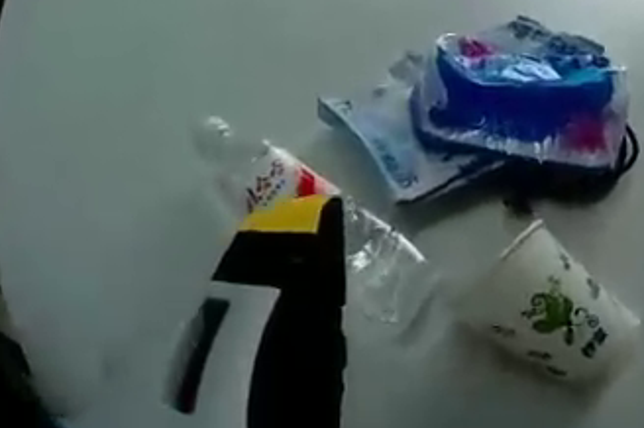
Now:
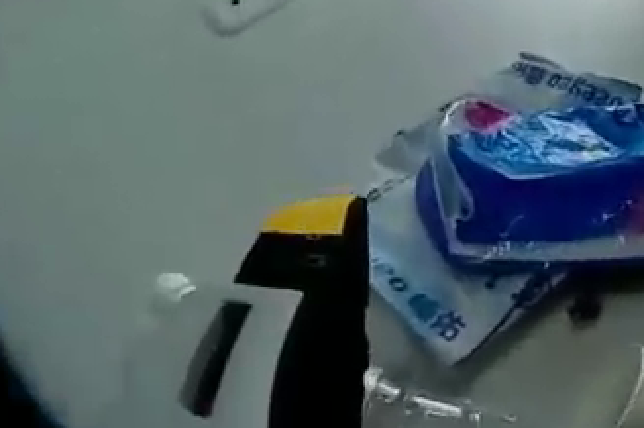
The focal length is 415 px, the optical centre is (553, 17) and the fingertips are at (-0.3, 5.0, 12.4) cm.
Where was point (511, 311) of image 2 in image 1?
[455, 178]
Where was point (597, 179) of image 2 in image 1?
[541, 96]
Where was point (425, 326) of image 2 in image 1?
[389, 174]
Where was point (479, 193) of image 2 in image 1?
[452, 92]
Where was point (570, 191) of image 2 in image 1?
[519, 102]
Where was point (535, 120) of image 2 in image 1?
[513, 58]
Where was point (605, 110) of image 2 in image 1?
[568, 58]
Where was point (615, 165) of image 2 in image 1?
[556, 87]
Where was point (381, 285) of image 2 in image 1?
[366, 141]
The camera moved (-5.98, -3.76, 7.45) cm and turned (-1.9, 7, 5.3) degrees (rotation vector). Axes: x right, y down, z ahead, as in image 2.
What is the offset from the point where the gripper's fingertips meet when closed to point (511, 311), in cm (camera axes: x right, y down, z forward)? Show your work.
Same point in image 1: (455, 178)
Lens distortion: too large to triangulate
Depth by eye ≈ 15.5 cm
Right of the camera ≈ -1.9 cm
Down from the camera ≈ 13.5 cm
From the fingertips = (right, down, depth) - fingertips = (-1.9, 13.5, 15.5) - (-0.3, 5.0, 12.4) = (-1.6, 8.5, 3.1) cm
Would closing now pinch that exact spot? no
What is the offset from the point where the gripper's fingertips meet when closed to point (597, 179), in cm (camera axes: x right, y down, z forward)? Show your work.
Same point in image 1: (541, 96)
Lens distortion: small
Corrected for the turn = (541, 96) rotated by (1.9, -7, -5.3) degrees = (497, 86)
Shift in x = 497 - 597 = -100 px
Pixels from centre = 497 - 553 = -56 px
Depth = (focal length * move right - pixels from centre * move ahead) / shift = (415 * (-5.98) - (-56) * 7.45) / (-100) = (-2481.7 - (-417.2)) / (-100) = -2064.5 / (-100) = 20.6 cm
Right of the camera ≈ 2.3 cm
Down from the camera ≈ 8.5 cm
From the fingertips = (right, down, depth) - fingertips = (2.3, 8.5, 20.6) - (-0.3, 5.0, 12.4) = (2.6, 3.5, 8.2) cm
Would closing now pinch that exact spot? no
